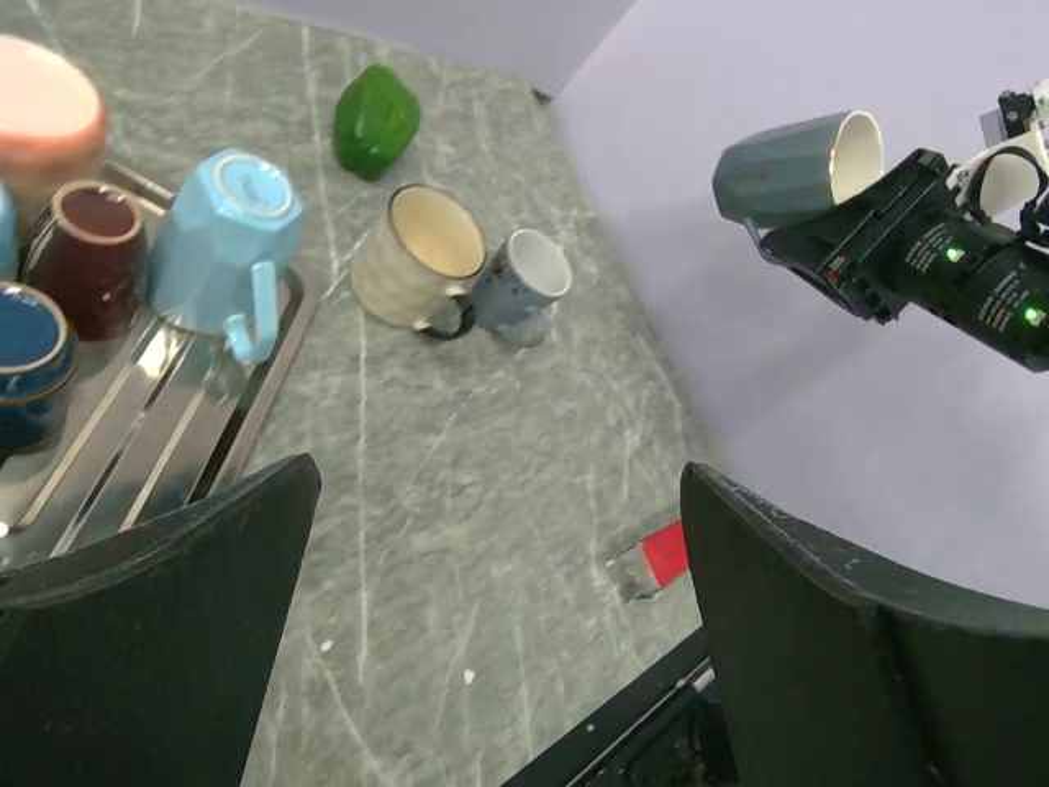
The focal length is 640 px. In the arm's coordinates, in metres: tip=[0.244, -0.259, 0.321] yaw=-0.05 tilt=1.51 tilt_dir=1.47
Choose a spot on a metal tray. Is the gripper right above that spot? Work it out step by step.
Metal tray: at (166, 413)
Where the gripper would land: (182, 681)
Error right in the image ~ -0.056 m
Error up in the image ~ 0.151 m
Image right, in the arm's axes = (cos(yaw), sin(yaw)) = (cos(-0.05), sin(-0.05)) = (0.999, -0.050)
Image up, in the arm's axes = (-sin(yaw), cos(yaw)) = (0.050, 0.999)
Move = error right * image right + error up * image up = -0.056 * (0.999, -0.050) + 0.151 * (0.050, 0.999) = (-0.048, 0.154) m
Goal = tip + move = (0.244, -0.259) + (-0.048, 0.154) = (0.196, -0.105) m
Length of the move = sqrt((-0.048)**2 + 0.154**2) = 0.161 m
Lined up (within 0.02 m)? 0.161 >= 0.02, so no
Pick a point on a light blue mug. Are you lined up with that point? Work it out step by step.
Light blue mug: at (227, 241)
Where the gripper would land: (182, 681)
Error right in the image ~ -0.064 m (measured parallel to the ground, though from here the point appears right of the landing spot)
Error up in the image ~ 0.220 m
Image right, in the arm's axes = (cos(yaw), sin(yaw)) = (cos(-0.05), sin(-0.05)) = (0.999, -0.050)
Image up, in the arm's axes = (-sin(yaw), cos(yaw)) = (0.050, 0.999)
Move = error right * image right + error up * image up = -0.064 * (0.999, -0.050) + 0.220 * (0.050, 0.999) = (-0.053, 0.223) m
Goal = tip + move = (0.244, -0.259) + (-0.053, 0.223) = (0.191, -0.036) m
Length of the move = sqrt((-0.053)**2 + 0.223**2) = 0.229 m
Lined up (within 0.02 m)? 0.229 >= 0.02, so no
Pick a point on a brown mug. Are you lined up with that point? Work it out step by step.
Brown mug: at (86, 246)
Where the gripper would land: (182, 681)
Error right in the image ~ -0.124 m
Error up in the image ~ 0.186 m
Image right, in the arm's axes = (cos(yaw), sin(yaw)) = (cos(-0.05), sin(-0.05)) = (0.999, -0.050)
Image up, in the arm's axes = (-sin(yaw), cos(yaw)) = (0.050, 0.999)
Move = error right * image right + error up * image up = -0.124 * (0.999, -0.050) + 0.186 * (0.050, 0.999) = (-0.115, 0.192) m
Goal = tip + move = (0.244, -0.259) + (-0.115, 0.192) = (0.129, -0.067) m
Length of the move = sqrt((-0.115)**2 + 0.192**2) = 0.224 m
Lined up (within 0.02 m)? 0.224 >= 0.02, so no
